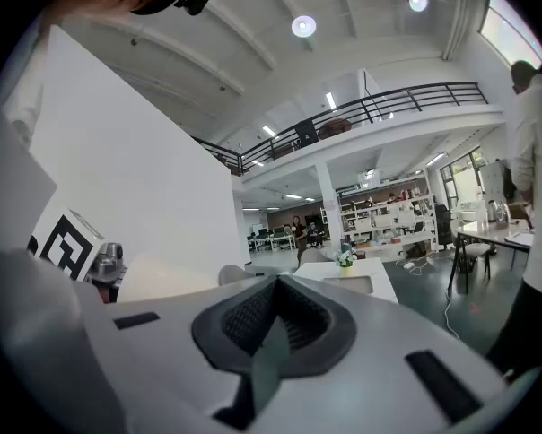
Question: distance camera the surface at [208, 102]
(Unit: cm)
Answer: approximately 400.6 centimetres

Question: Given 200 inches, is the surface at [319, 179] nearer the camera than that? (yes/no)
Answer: yes

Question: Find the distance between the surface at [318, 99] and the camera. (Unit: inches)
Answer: approximately 168.5 inches

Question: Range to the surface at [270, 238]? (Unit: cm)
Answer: approximately 679.5 centimetres

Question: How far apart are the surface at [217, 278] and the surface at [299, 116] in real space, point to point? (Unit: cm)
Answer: approximately 688.1 centimetres

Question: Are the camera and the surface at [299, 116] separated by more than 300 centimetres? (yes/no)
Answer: yes

